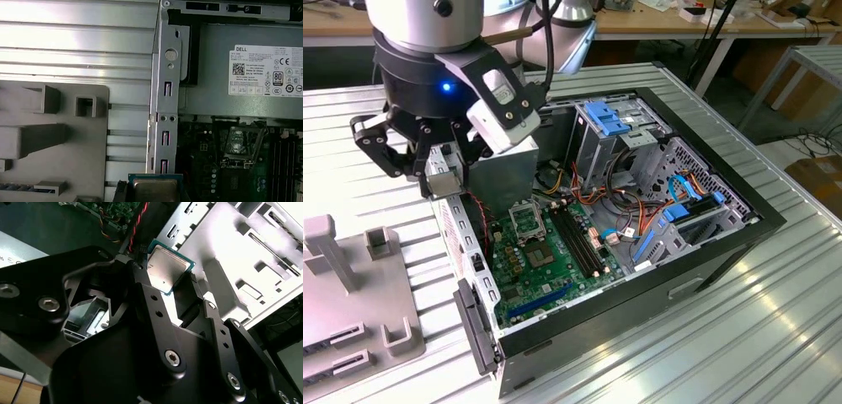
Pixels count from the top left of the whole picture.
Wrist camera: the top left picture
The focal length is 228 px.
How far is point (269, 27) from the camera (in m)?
0.191
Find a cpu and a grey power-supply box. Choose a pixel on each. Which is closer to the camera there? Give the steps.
Cpu: pixel (155, 200), depth ≈ 15.3 cm
Grey power-supply box: pixel (261, 75), depth ≈ 19.1 cm
Comparison: 15.3 < 19.1
Closer to the camera: cpu
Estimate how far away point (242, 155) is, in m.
0.327
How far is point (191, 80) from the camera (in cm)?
17.9
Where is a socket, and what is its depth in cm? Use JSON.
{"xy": [243, 144], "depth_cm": 32.4}
